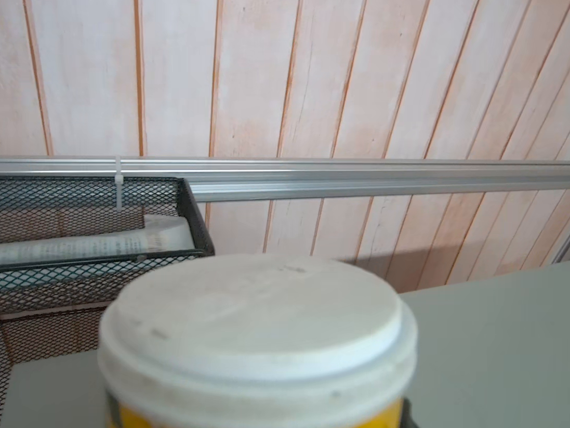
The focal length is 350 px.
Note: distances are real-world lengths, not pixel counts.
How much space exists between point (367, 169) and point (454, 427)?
0.261 m

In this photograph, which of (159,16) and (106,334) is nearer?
(106,334)

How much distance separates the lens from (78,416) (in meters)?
0.140

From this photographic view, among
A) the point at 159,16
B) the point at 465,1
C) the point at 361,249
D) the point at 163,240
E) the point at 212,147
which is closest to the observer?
the point at 163,240

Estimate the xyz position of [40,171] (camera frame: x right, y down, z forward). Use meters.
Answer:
(-0.184, -0.030, 0.250)

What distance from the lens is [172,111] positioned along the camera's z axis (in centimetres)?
31.4

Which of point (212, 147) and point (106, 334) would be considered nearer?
point (106, 334)

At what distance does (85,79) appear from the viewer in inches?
10.82

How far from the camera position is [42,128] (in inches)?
10.82

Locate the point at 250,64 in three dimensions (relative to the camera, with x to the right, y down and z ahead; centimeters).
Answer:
(-3.4, -12.9, 32.7)

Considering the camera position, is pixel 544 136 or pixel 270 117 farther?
pixel 544 136

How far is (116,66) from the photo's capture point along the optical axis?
0.281 meters

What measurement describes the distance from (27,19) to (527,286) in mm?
427

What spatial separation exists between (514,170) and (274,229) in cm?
33.1

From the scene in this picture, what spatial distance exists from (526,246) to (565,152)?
0.169m

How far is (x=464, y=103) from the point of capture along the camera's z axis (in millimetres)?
456

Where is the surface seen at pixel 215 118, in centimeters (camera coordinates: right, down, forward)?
(-6.9, -8.5, 33.5)

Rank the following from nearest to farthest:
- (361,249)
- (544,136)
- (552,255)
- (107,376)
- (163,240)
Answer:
(107,376)
(163,240)
(361,249)
(544,136)
(552,255)

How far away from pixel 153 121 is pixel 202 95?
0.051 m

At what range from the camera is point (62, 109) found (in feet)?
0.905

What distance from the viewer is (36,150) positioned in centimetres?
27.9

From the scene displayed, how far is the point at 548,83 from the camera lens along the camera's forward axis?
49.7 cm

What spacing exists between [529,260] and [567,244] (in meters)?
0.090
